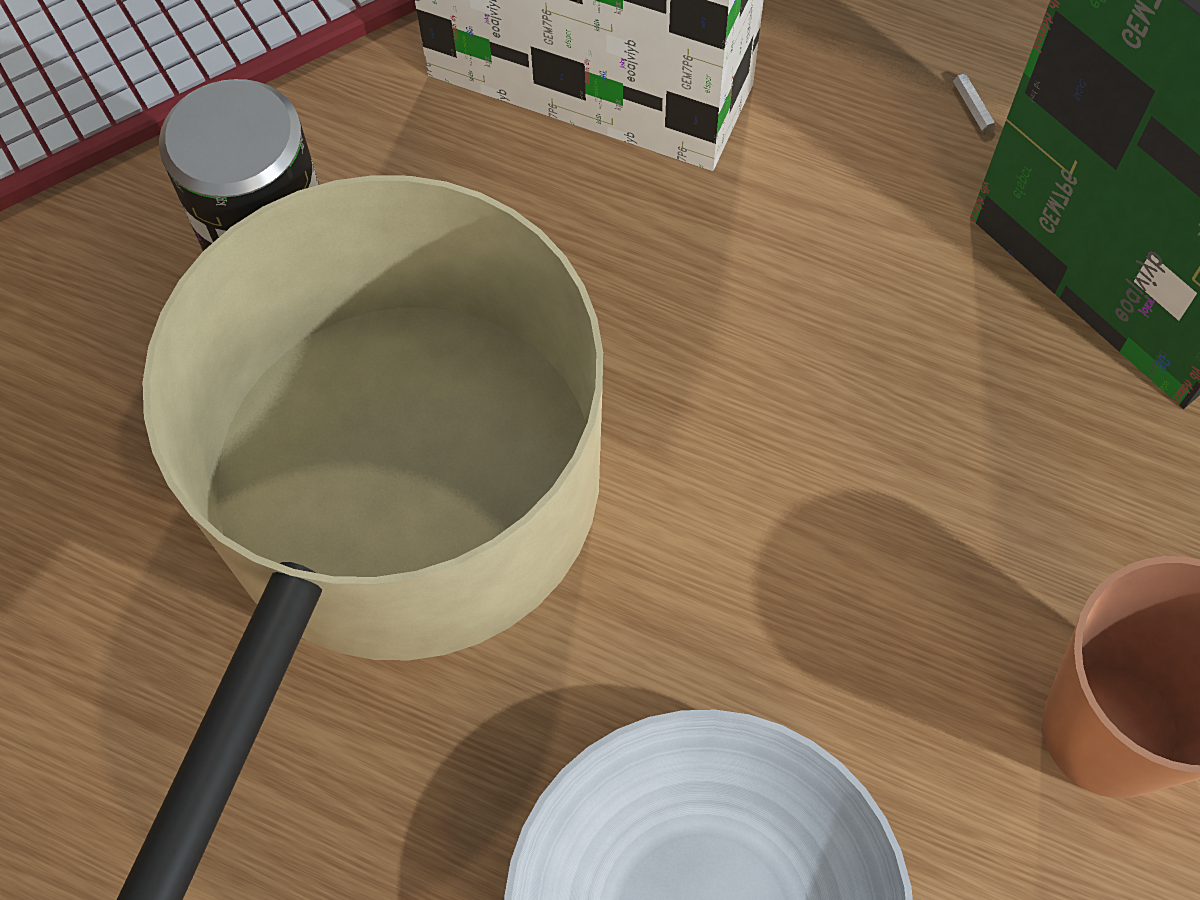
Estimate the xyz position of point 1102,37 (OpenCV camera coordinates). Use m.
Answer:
(0.216, -0.178, 0.672)

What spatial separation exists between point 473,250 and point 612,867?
297 millimetres

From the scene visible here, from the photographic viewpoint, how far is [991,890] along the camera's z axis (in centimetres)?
69.5

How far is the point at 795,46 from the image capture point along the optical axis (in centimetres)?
89.2

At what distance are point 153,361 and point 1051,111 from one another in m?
0.426

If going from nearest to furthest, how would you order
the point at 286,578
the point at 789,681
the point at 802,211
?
the point at 286,578 < the point at 789,681 < the point at 802,211

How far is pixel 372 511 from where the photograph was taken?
0.770 meters

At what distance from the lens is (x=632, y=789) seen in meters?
0.700

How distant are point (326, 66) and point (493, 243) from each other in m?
0.217

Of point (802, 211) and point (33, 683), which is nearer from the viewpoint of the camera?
point (33, 683)

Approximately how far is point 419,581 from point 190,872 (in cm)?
14.4

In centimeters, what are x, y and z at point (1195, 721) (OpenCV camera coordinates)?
(26.8, 12.2, 70.2)

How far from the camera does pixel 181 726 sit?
28.74 inches

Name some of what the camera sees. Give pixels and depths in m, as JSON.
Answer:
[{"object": "cup", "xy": [1131, 683], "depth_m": 0.729}]

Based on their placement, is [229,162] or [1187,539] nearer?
[229,162]

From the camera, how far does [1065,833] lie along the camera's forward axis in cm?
70.5

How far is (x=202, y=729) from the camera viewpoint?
1.970 ft

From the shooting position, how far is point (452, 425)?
789 millimetres
